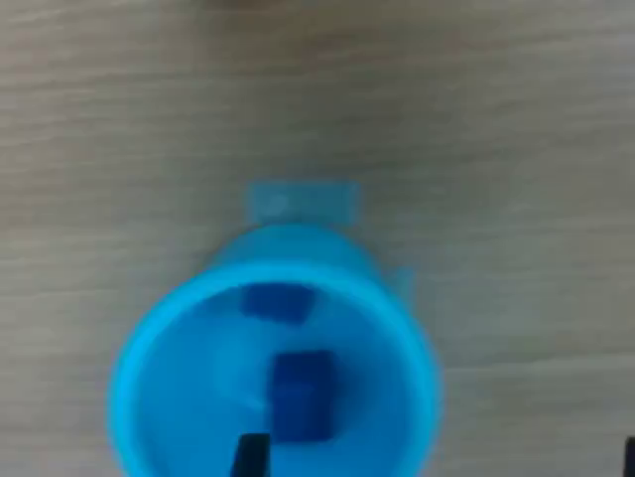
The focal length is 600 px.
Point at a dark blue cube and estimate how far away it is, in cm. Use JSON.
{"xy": [303, 388], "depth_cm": 23.0}
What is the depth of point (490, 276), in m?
0.25
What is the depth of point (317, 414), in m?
0.23
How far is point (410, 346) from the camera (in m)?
0.18
